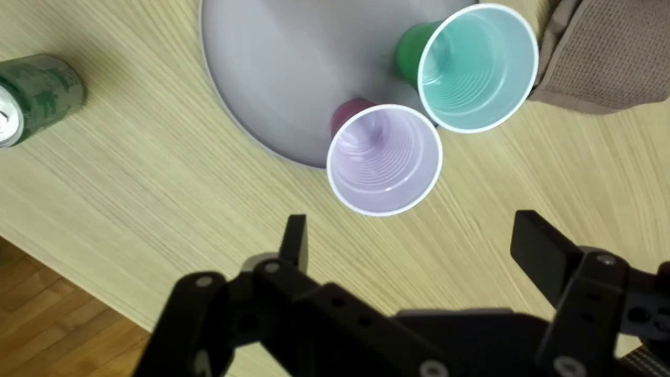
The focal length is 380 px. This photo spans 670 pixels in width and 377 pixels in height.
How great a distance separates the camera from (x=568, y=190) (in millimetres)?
481

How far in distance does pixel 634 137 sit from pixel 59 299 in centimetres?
156.1

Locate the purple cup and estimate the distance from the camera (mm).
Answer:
(384, 159), 376 mm

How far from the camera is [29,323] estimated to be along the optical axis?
1.289m

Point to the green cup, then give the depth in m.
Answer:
(477, 68), 0.340 m

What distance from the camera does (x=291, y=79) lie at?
0.381 meters

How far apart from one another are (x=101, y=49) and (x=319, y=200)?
25.7 cm

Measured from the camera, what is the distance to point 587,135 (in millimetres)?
450

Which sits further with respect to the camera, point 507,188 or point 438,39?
point 507,188

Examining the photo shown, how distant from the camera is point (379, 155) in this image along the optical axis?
1.276 ft

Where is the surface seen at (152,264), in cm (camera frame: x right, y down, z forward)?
(-21.8, 8.9, 45.2)

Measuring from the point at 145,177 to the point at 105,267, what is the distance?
0.129 metres

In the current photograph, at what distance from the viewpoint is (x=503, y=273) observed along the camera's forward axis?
525 mm

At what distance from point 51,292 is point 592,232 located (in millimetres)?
1496

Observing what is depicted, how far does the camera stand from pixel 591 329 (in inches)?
3.29

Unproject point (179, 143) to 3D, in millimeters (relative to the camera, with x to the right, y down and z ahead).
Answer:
(-162, -47, 395)

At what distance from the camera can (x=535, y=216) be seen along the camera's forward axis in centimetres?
15.1

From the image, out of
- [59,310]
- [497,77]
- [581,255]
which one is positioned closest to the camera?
[581,255]

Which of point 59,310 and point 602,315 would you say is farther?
point 59,310
